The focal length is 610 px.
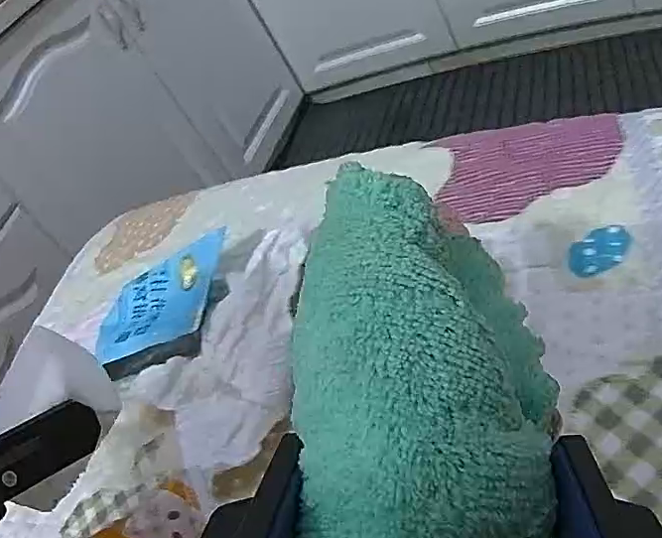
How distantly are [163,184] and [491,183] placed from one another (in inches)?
37.53

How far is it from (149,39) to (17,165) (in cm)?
43.7

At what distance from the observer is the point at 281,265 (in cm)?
33.3

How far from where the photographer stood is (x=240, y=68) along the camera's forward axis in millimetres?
1445

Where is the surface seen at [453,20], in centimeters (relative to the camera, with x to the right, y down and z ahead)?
(28.5, -61.8, 140.3)

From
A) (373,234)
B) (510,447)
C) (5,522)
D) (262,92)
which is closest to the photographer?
(510,447)

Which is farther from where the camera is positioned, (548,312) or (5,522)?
(5,522)

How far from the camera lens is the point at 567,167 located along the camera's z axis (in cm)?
30.9

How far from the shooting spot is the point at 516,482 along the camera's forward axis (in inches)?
3.80

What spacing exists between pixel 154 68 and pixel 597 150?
42.06 inches

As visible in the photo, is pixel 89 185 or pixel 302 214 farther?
pixel 89 185

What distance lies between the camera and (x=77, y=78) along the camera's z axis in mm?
999

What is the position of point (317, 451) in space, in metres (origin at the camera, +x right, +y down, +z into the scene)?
(-0.003, 0.033, 0.107)

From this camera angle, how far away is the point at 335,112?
1642mm

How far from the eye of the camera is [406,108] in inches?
58.19

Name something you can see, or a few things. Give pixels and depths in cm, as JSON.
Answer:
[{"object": "green towel", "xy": [416, 406], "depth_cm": 10.3}]

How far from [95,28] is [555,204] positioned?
3.367 feet

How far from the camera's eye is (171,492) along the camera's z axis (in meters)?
0.243
